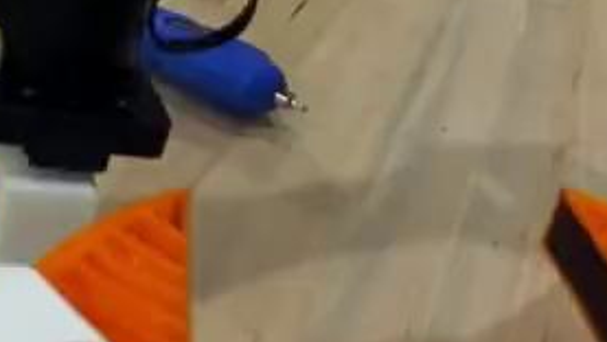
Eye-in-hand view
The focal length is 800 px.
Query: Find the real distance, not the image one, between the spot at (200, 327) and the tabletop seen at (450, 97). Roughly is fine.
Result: 299 millimeters.
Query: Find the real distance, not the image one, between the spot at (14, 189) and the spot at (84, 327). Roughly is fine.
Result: 142 millimeters.
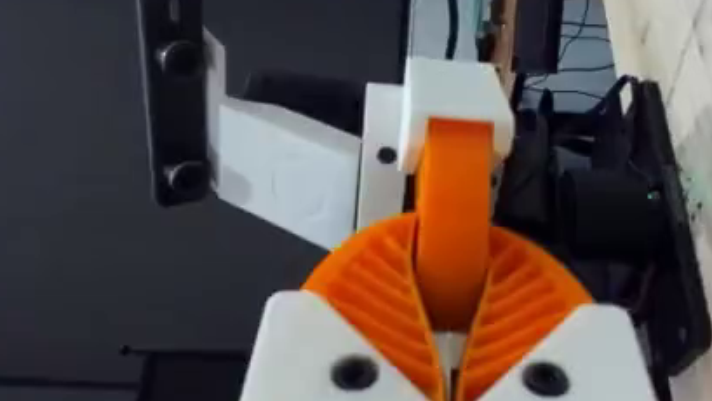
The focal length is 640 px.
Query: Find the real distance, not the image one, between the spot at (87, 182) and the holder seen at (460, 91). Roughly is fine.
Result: 2563 millimeters.
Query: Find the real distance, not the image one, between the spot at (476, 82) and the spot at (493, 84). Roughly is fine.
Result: 6 millimeters.
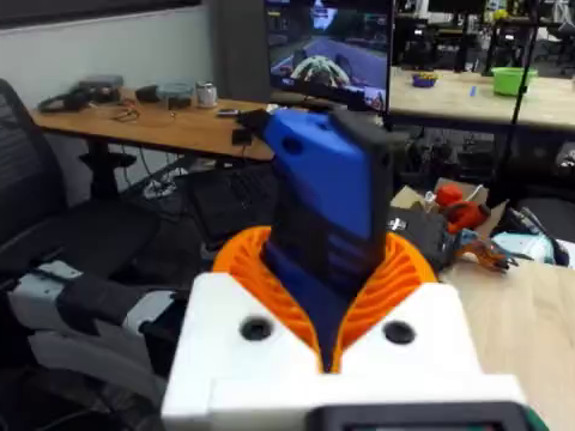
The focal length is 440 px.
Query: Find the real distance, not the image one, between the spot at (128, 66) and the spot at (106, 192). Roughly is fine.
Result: 1011 millimeters.
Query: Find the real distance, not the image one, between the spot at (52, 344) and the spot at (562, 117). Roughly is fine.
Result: 2247 millimeters.
